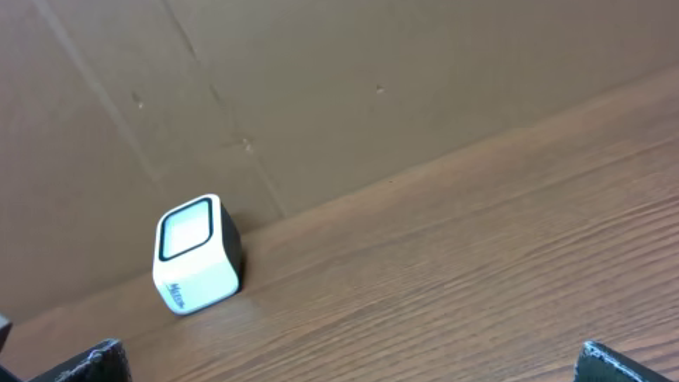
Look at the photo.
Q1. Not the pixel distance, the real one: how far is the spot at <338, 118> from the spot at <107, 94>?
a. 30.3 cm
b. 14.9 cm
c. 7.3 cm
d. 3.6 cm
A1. a. 30.3 cm

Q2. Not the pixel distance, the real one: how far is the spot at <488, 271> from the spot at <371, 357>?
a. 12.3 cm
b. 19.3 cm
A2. a. 12.3 cm

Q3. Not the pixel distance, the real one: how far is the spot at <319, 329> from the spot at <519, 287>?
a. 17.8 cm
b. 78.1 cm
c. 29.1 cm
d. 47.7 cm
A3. a. 17.8 cm

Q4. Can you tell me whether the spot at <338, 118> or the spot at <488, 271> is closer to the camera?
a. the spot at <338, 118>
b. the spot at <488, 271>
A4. b. the spot at <488, 271>

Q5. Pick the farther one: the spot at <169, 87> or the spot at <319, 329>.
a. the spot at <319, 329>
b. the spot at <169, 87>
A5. b. the spot at <169, 87>

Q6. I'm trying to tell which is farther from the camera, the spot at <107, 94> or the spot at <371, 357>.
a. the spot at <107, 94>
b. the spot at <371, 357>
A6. a. the spot at <107, 94>

